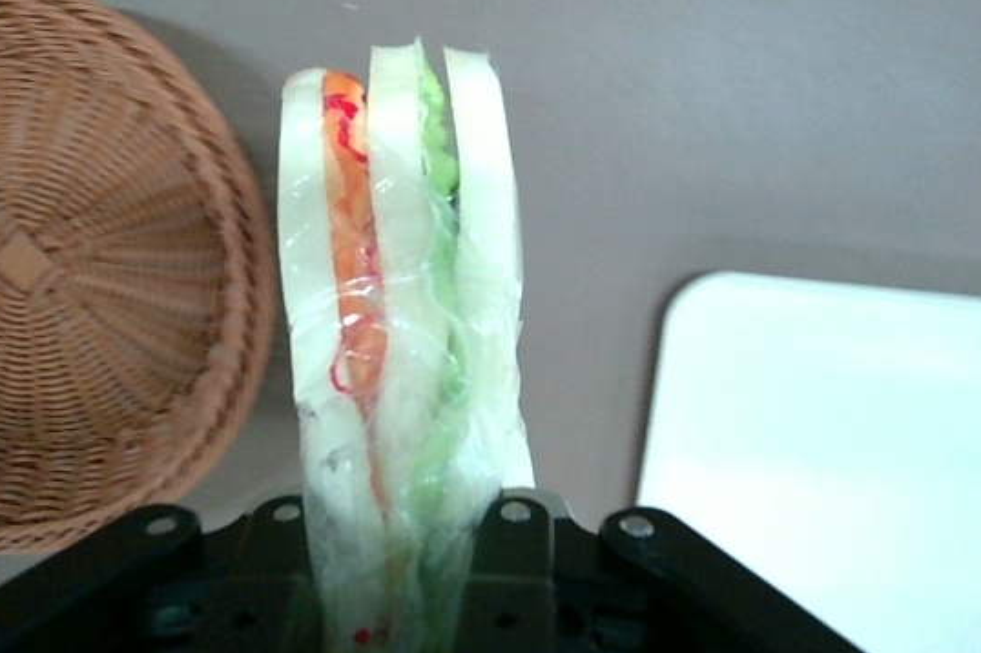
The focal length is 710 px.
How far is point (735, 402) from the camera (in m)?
0.400
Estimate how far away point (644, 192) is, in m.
0.387
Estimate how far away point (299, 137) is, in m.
0.154
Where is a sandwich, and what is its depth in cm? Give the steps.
Position in the image: (402, 331)
Opposite edges: (292, 359), (517, 341)
Apparent span = √((517 - 292)² + (359 - 341)²) = 226 px
Real span ≈ 4.4 cm
Distance = focal length × real span / apparent span = 710 × 4.4 / 226 = 13.8 cm
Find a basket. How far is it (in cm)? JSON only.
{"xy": [55, 310], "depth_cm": 38.2}
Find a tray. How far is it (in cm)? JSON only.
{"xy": [856, 458], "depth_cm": 40.6}
